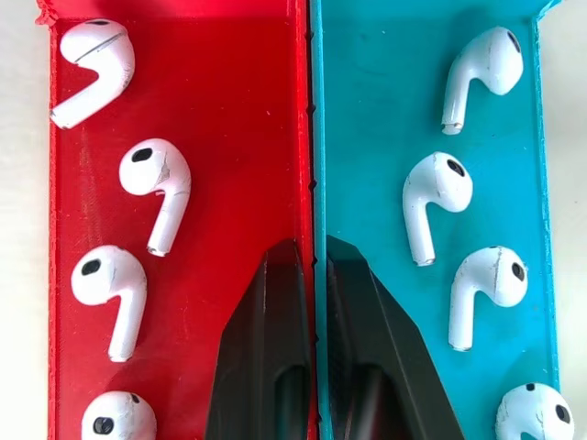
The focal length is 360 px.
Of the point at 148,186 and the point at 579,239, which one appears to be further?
the point at 579,239

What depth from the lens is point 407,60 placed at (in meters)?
0.138

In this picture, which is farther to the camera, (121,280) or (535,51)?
(535,51)

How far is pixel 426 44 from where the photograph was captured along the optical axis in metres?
0.138

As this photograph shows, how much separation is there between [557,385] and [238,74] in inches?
6.58

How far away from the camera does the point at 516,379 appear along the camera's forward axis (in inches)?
5.26

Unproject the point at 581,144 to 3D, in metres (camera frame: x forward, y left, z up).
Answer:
(0.147, -0.121, 0.033)

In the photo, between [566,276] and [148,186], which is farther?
[566,276]

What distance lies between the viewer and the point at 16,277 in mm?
127

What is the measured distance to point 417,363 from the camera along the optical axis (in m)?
0.061

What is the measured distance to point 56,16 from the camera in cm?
11.9

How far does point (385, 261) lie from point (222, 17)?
0.338 feet

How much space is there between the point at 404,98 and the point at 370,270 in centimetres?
8.9

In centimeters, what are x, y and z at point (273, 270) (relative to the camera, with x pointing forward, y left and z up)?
(7.2, 0.3, -1.0)

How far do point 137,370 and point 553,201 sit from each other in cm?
17.4

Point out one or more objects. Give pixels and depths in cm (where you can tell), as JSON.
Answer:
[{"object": "blue tray", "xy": [367, 137]}, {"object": "red tray", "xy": [210, 137]}, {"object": "earbuds", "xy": [157, 187], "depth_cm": 11.0}]

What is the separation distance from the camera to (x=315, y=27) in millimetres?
91

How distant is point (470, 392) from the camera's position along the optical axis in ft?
0.427
